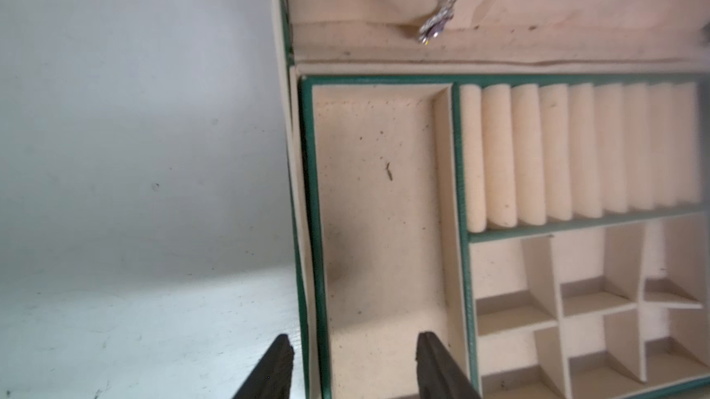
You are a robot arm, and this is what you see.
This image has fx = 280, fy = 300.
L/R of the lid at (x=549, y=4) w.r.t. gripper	right
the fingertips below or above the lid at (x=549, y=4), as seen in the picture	below
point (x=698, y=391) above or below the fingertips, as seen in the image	below
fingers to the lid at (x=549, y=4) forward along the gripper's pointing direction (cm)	8
